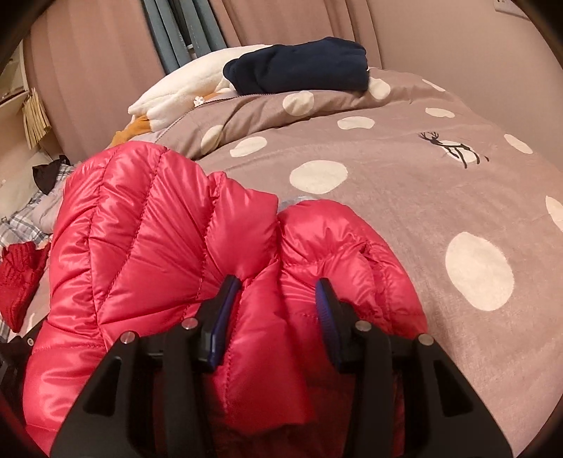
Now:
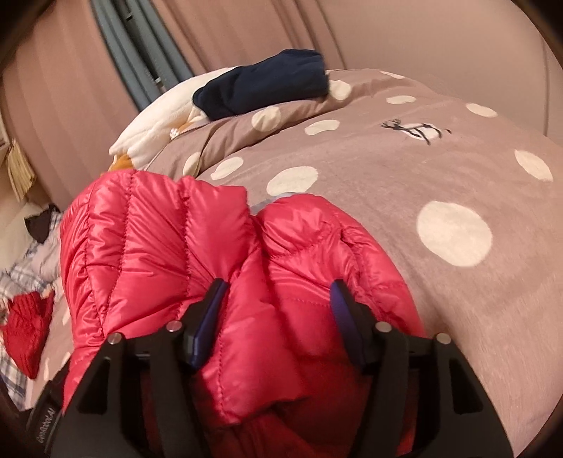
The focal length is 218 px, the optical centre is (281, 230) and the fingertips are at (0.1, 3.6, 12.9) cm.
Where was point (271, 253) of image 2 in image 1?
[287, 260]
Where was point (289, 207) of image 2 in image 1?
[314, 212]
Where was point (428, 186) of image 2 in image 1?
[462, 213]
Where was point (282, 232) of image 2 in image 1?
[303, 238]
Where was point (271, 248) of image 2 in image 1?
[288, 255]
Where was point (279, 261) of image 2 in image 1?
[295, 270]
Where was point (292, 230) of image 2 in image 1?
[314, 238]
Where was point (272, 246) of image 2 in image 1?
[289, 252]
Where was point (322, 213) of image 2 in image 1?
[348, 224]
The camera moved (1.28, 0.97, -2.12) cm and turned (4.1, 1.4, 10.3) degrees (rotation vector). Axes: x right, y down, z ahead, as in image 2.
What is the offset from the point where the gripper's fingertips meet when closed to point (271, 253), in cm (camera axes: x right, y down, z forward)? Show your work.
In image 1: (287, 260)
Lens distortion: small
Without the rotation = (287, 260) rotated by (-4.1, -1.4, -10.3) degrees = (288, 275)
Shift in y = 275 - 253 = 22 px
Pixels from centre = 275 - 230 = 45 px
Depth = (focal length * move down - pixels from centre * move ahead) / shift = (218 * 0.97 - 45 * (-2.12)) / 22 = (211.46 - (-95.4)) / 22 = 306.86 / 22 = 13.9 cm
Right of the camera = (x - centre x) * depth / focal length = (271 - 281) * 13.9 / 218 = -0.6 cm
Down from the camera = (y - centre y) * depth / focal length = (253 - 230) * 13.9 / 218 = 1.5 cm
From the fingertips = (right, down, depth) - fingertips = (-0.6, 1.5, 13.9) - (0.1, 3.6, 12.9) = (-0.7, -2.1, 1.0) cm
Is that point where the fingertips would close? no
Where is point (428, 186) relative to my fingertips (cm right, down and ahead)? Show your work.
In image 1: (462, 213)
Lens distortion: too large to triangulate
Depth by eye ≈ 17.3 cm
Right of the camera ≈ 14.3 cm
Down from the camera ≈ -4.3 cm
From the fingertips = (right, down, depth) - fingertips = (14.3, -4.3, 17.3) - (0.1, 3.6, 12.9) = (14.2, -7.9, 4.4) cm
Is that point where the fingertips would close? no
